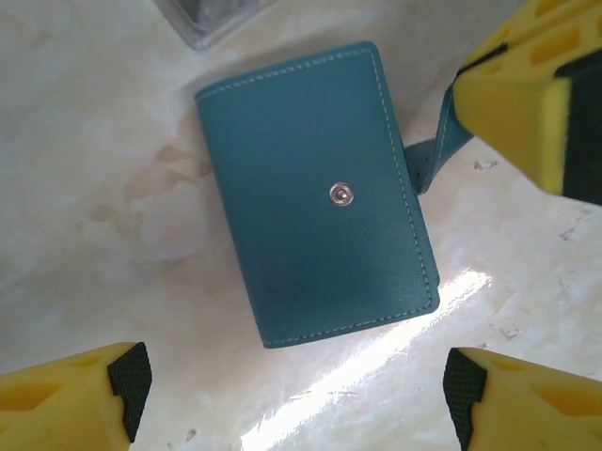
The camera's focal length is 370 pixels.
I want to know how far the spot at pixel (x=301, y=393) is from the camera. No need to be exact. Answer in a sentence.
The range from the camera to the spot at pixel (x=301, y=393) is 164 millimetres.

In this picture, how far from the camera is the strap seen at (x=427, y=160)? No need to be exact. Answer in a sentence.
The distance from the camera to the strap seen at (x=427, y=160) is 140 millimetres.

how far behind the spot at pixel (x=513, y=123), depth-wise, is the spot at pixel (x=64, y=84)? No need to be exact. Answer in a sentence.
Taking the spot at pixel (x=513, y=123) as the reference, the spot at pixel (x=64, y=84) is farther away by 59 millimetres.

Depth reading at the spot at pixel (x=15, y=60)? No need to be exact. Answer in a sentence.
The depth of the spot at pixel (x=15, y=60) is 150 millimetres.

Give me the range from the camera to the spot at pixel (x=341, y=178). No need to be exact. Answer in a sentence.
The spot at pixel (x=341, y=178) has a depth from the camera of 137 millimetres.

